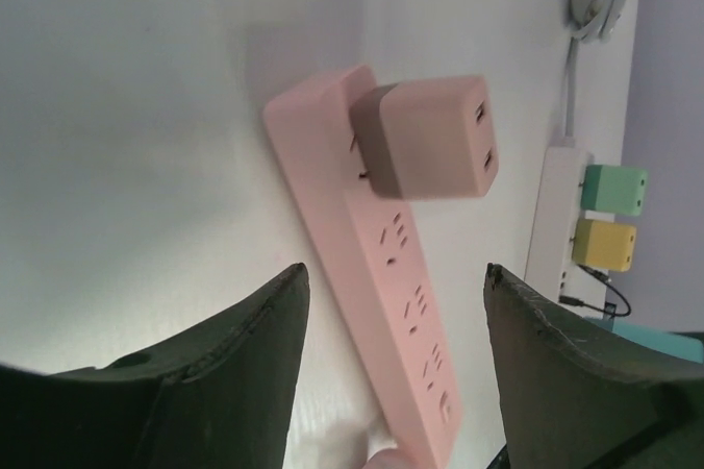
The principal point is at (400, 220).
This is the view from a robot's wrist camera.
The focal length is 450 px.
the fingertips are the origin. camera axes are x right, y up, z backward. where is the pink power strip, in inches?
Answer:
(-0.6, 0.6, -1.1)
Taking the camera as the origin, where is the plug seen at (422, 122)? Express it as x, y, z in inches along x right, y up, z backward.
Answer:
(0.3, 1.3, -5.9)
